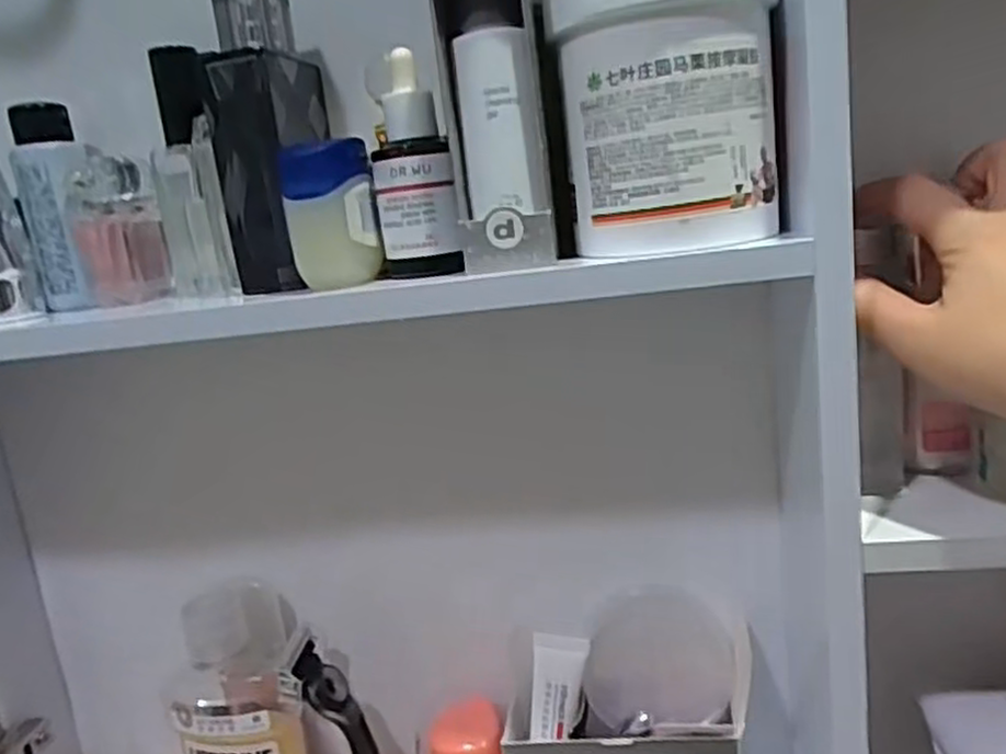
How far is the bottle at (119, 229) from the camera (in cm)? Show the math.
Edges: (98, 152), (133, 304)
Actual size ≈ 7.9 cm
Size in pixels = √((133 - 98)² + (304 - 152)²) = 156 px
Focal length ≈ 800 px
Depth = focal length · actual size / size in pixels = 800 · 7.9 / 156 = 40.5 cm
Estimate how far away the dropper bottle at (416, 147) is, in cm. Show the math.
Edges: (397, 46), (425, 276)
Actual size ≈ 10.1 cm
Size in pixels = √((425 - 397)² + (276 - 46)²) = 232 px
Depth = focal length · actual size / size in pixels = 800 · 10.1 / 232 = 34.8 cm
